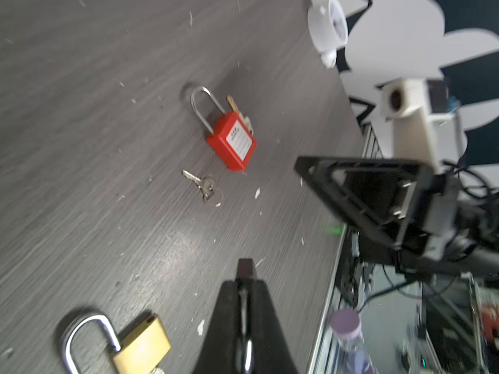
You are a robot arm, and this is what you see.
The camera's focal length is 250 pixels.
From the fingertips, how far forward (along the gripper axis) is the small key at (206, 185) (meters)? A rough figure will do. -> The small key at (206, 185): 0.15 m.
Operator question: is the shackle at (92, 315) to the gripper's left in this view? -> Yes.
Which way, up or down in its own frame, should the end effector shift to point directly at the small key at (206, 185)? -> It's down in the gripper's frame.
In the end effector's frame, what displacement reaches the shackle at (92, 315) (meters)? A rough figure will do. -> Move 0.09 m to the left, 0.07 m down and 0.04 m forward.
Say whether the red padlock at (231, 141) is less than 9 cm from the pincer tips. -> No.
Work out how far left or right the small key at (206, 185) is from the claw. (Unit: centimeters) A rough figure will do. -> Close to 3 cm to the left.
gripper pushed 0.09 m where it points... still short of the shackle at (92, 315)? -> No.
